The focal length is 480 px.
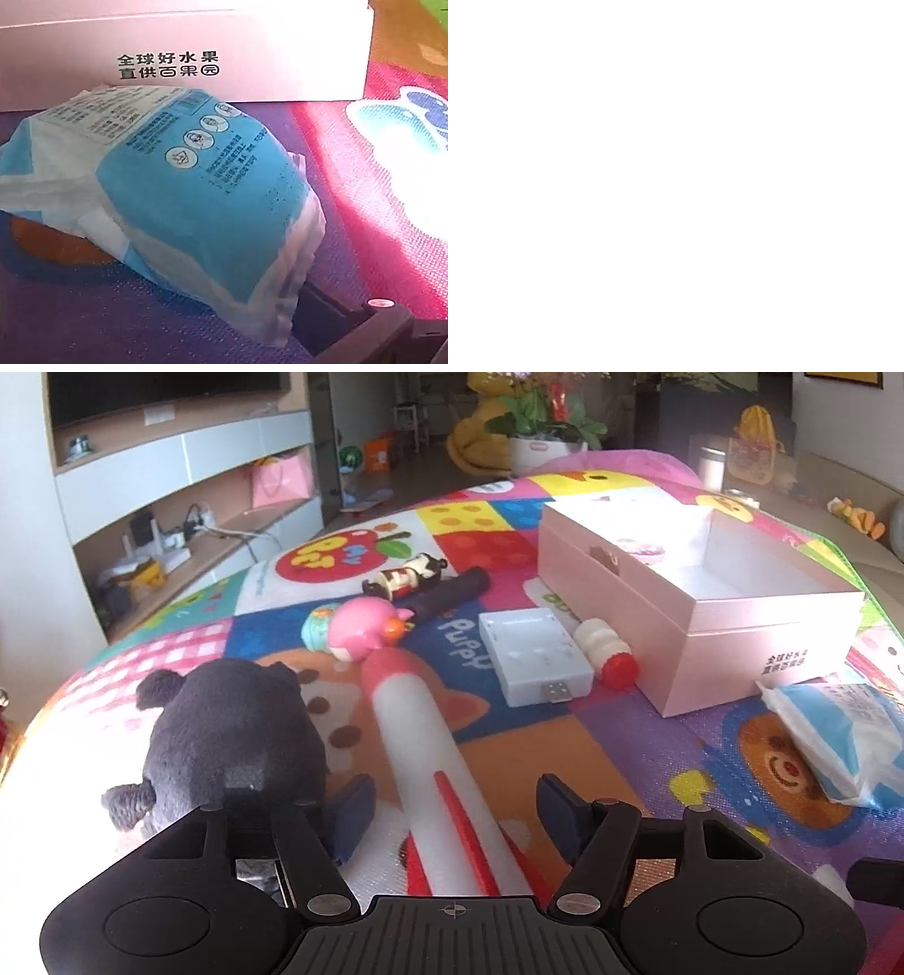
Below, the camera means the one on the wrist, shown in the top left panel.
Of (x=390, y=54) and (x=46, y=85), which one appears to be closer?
(x=46, y=85)

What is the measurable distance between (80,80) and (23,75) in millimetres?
31

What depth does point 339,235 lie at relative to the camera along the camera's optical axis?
7.09 inches

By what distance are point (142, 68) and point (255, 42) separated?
2.19 inches

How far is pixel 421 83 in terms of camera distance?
286 millimetres

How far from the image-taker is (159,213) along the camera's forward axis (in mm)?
114

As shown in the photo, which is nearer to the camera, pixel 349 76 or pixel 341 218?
pixel 341 218

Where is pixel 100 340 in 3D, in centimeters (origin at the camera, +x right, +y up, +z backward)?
(-3.8, -5.1, -14.5)

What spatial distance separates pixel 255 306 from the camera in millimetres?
110

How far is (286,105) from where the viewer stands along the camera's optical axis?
9.52 inches

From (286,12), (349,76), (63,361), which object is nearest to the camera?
(63,361)

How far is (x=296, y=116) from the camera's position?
23.6 cm

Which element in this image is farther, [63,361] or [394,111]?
[394,111]

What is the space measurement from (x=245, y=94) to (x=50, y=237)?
11.8 centimetres

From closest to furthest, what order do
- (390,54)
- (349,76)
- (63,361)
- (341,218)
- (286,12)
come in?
(63,361)
(341,218)
(286,12)
(349,76)
(390,54)

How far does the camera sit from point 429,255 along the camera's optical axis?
0.17 meters

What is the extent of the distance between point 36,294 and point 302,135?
13.7 cm

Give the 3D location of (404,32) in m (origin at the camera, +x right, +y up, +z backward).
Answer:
(0.148, 0.113, -0.351)

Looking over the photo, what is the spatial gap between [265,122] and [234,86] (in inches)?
0.95

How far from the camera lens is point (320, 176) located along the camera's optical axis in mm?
204

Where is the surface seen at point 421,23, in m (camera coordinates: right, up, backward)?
(0.178, 0.132, -0.379)

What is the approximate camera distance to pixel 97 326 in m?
0.15

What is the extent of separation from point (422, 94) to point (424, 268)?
142 millimetres
